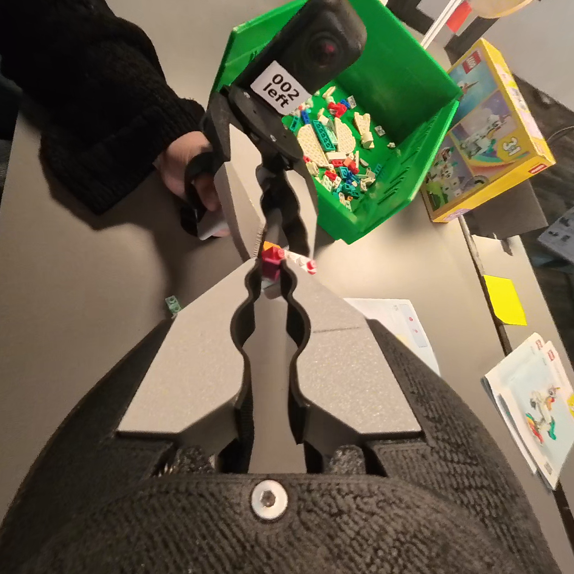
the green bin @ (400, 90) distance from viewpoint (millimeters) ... 459
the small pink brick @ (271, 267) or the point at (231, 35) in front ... small pink brick @ (271, 267)
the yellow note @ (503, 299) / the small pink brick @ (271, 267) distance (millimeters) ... 492
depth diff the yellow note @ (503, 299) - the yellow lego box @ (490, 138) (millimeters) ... 93
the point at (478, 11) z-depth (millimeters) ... 425
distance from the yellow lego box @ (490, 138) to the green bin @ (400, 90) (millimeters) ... 146
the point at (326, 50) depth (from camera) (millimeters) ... 202
